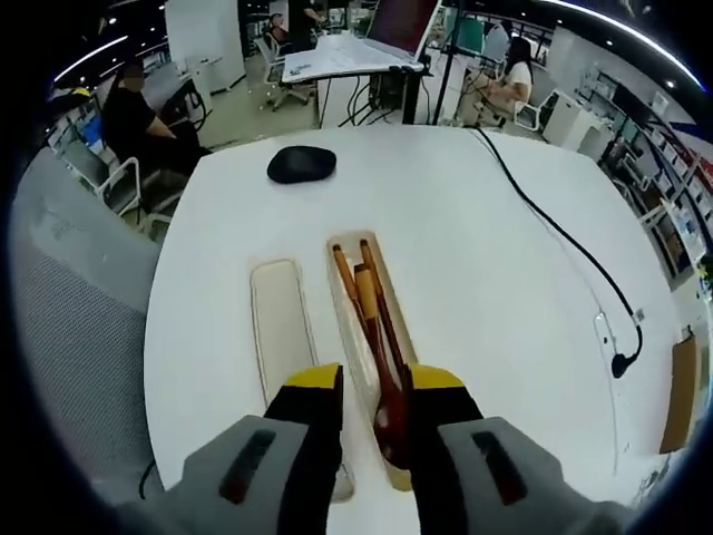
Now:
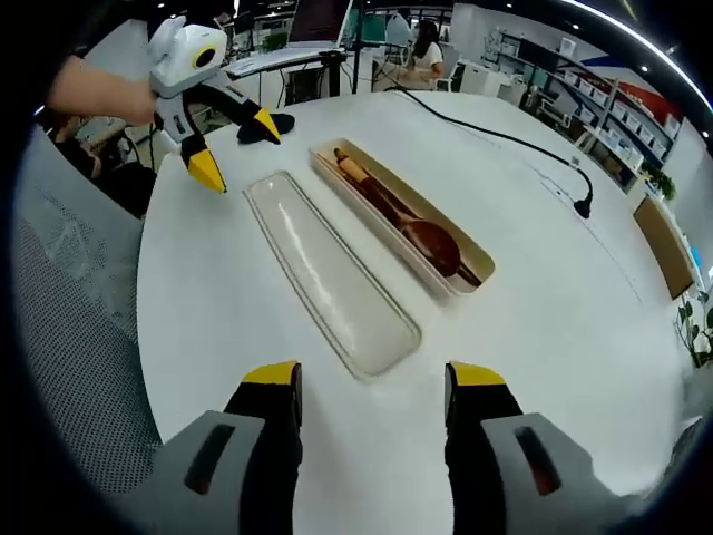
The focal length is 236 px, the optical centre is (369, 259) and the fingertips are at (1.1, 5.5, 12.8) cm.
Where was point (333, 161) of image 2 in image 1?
[351, 265]
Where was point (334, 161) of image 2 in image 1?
[352, 266]
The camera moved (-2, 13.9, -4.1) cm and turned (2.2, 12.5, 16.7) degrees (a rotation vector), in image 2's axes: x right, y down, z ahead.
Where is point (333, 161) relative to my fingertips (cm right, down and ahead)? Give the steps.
Same point in image 1: (351, 265)
Lens distortion: small
With the camera's turn undone = (351, 265) rotated by (-2.2, -12.5, -16.7) degrees = (302, 287)
Disparity in y = 287 - 161 = 126 px
Pixels from centre = 287 - 259 = 28 px
Depth = (focal length * move down - pixels from centre * move ahead) / disparity = (236 * 13.9 - 28 * (-4.1)) / 126 = (3280.4 - (-114.8)) / 126 = 3395.2 / 126 = 26.9 cm
Right of the camera ≈ -4.4 cm
Down from the camera ≈ -12.1 cm
Offset = (right, down, depth) - fingertips = (-4.4, -12.1, 26.9) - (1.1, 5.5, 12.8) = (-5.5, -17.6, 14.1) cm
Between the fingers? no
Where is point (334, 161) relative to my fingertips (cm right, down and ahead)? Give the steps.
Same point in image 1: (352, 266)
Lens distortion: small
With the camera's turn undone = (352, 266) rotated by (-2.2, -12.5, -16.7) degrees = (303, 288)
Disparity in y = 288 - 161 = 127 px
Pixels from centre = 288 - 259 = 29 px
Depth = (focal length * move down - pixels from centre * move ahead) / disparity = (236 * 13.9 - 29 * (-4.1)) / 127 = (3280.4 - (-118.9)) / 127 = 3399.3 / 127 = 26.8 cm
Right of the camera ≈ -4.2 cm
Down from the camera ≈ -12.0 cm
Offset = (right, down, depth) - fingertips = (-4.2, -12.0, 26.8) - (1.1, 5.5, 12.8) = (-5.3, -17.5, 14.0) cm
Between the fingers? no
